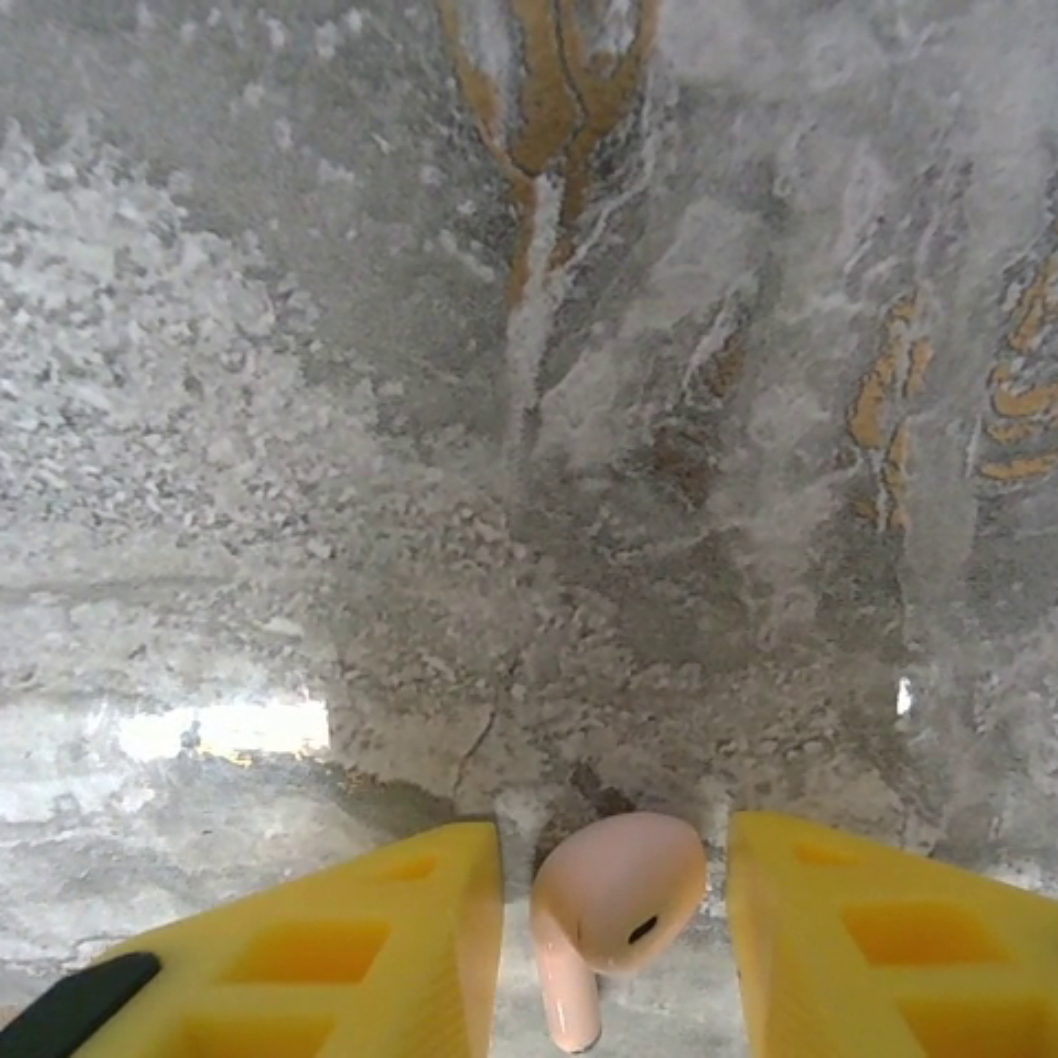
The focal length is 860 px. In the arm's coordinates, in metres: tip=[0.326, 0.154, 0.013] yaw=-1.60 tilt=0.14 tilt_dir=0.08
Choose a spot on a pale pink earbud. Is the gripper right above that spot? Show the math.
Pale pink earbud: at (618, 891)
Going straight down, the gripper lands at: (615, 855)
Offset right in the image ~ 0.000 m
Offset up in the image ~ 0.002 m
Image right, in the arm's axes = (cos(yaw), sin(yaw)) = (cos(-1.60), sin(-1.60)) = (-0.029, -1.000)
Image up, in the arm's axes = (-sin(yaw), cos(yaw)) = (1.000, -0.029)
Move = offset right * image right + offset up * image up = 0.000 * (-0.029, -1.000) + 0.002 * (1.000, -0.029) = (0.002, 0.000) m
Goal = tip + move = (0.326, 0.154) + (0.002, 0.000) = (0.328, 0.154) m
Distance to move = sqrt(0.002**2 + 0.000**2) = 0.002 m
Lined up (within 0.02 m)? 0.002 < 0.02, so yes
